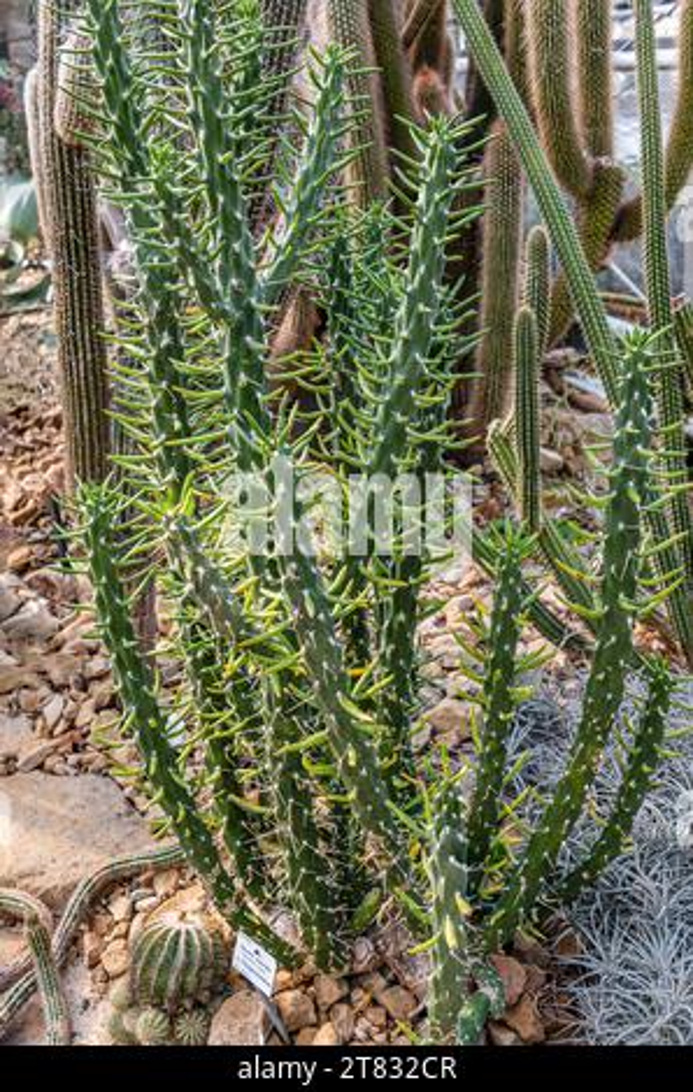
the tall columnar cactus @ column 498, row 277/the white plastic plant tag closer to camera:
The white plastic plant tag
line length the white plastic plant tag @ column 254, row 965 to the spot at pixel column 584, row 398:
1.93 m
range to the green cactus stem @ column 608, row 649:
1.68 m
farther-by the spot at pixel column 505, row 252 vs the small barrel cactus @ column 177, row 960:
1.04 m
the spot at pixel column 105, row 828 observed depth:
2.34 m
